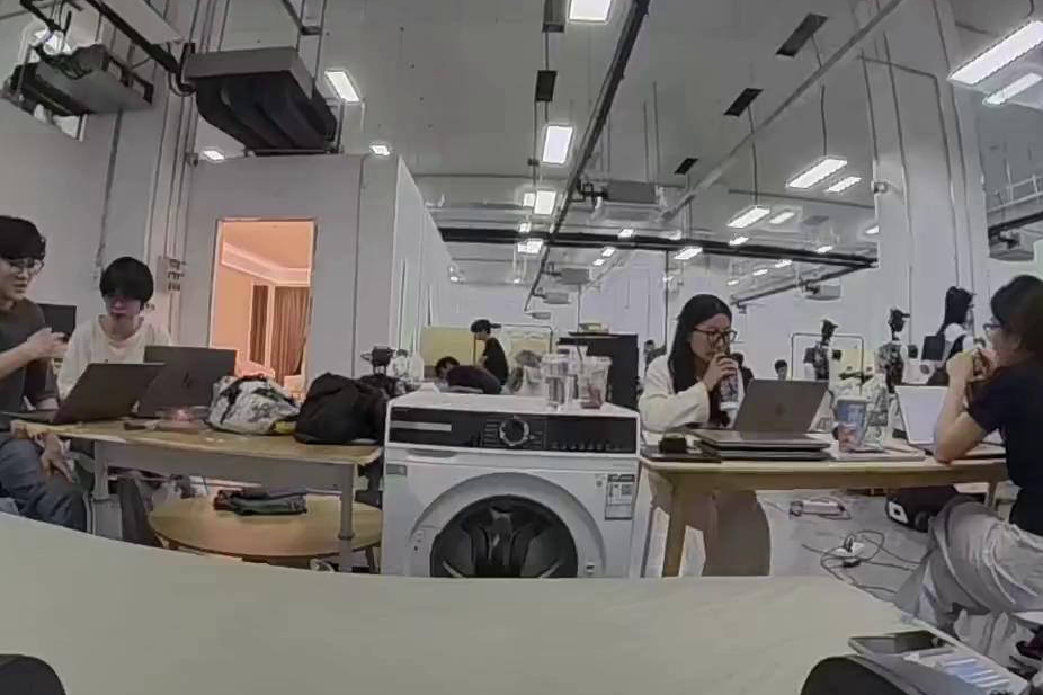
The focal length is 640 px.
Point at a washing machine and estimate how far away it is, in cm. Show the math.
Location: (496, 484)
Edges: (384, 482), (637, 486)
Span in pixels = sqrt((637 - 384)^2 + (486 - 482)^2) = 253 px
True span: about 58.8 cm
Distance from the camera = focal length * true span / span in pixels = 640 * 58.8 / 253 = 148.7 cm
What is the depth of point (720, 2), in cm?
619.8
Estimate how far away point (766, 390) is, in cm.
173.2
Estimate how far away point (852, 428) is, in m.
1.561
